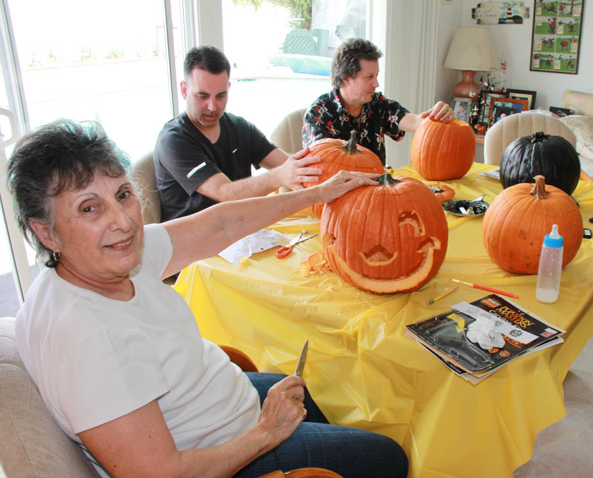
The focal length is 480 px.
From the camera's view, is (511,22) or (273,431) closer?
(273,431)

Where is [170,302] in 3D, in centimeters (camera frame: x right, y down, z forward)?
(-28, 14, 104)

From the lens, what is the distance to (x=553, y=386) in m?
1.04

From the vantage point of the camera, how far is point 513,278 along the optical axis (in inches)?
52.7

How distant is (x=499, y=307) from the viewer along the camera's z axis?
3.89 feet

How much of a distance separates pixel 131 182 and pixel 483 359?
2.70 feet

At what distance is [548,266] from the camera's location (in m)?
1.21

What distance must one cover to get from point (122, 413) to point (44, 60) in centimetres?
203

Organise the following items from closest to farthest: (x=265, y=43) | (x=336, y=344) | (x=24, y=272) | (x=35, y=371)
(x=35, y=371) → (x=336, y=344) → (x=24, y=272) → (x=265, y=43)

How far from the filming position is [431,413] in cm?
105

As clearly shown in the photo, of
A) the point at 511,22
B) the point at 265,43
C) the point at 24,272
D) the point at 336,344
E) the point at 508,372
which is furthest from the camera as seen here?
the point at 511,22

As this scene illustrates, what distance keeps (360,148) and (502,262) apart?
2.03 ft

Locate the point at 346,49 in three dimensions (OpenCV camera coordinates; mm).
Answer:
(246, -936, 2361)

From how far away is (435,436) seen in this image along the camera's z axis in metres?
1.04

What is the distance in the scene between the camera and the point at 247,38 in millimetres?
3143

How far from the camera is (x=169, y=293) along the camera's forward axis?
1062 mm

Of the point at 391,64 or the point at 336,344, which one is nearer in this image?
the point at 336,344

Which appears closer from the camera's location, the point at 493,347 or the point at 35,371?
the point at 35,371

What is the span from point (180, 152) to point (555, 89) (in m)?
3.57

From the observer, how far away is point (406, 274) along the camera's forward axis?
4.23ft

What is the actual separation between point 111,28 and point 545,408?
2.57m

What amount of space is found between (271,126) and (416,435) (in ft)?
9.13

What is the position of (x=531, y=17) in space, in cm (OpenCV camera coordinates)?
(196, -185, 400)
